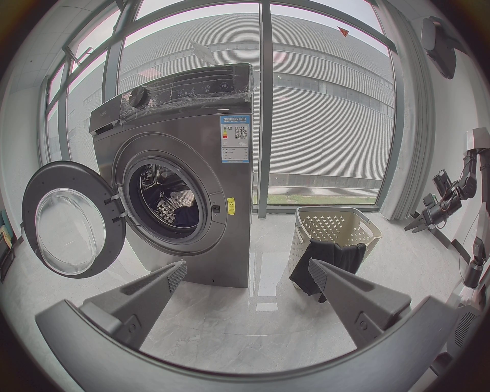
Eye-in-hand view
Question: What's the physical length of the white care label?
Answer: 10.8 cm

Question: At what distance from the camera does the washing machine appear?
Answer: 29.8 cm

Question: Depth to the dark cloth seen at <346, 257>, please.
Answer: 38.7 cm

